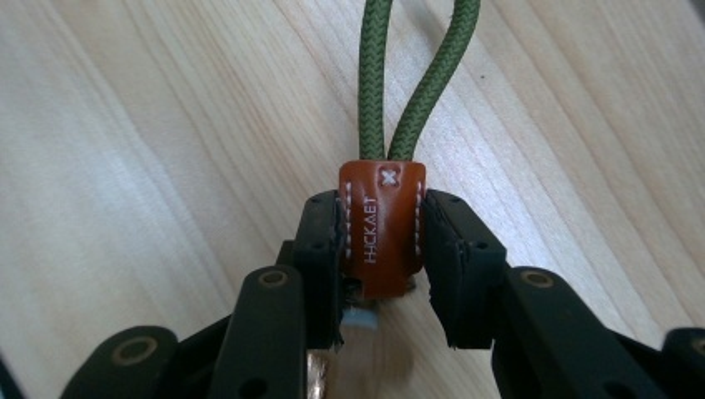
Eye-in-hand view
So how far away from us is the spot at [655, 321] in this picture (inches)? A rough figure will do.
I'd estimate 5 in.
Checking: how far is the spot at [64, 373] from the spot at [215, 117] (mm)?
Around 110 mm, point to point.
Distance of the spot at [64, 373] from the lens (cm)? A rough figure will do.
Roughly 13 cm.
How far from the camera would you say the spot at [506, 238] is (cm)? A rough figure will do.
About 13 cm from the camera.
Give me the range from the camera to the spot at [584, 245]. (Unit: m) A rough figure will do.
About 0.12 m from the camera.
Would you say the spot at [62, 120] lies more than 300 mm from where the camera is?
no
